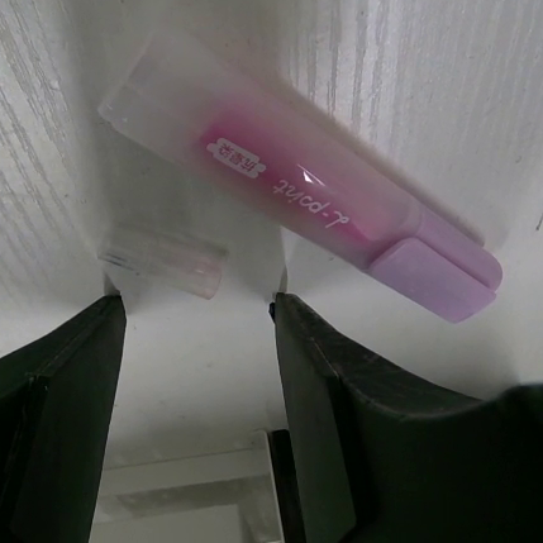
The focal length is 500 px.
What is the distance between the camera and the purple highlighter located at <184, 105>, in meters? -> 0.094 meters
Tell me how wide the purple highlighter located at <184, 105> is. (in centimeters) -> 2.3 centimeters
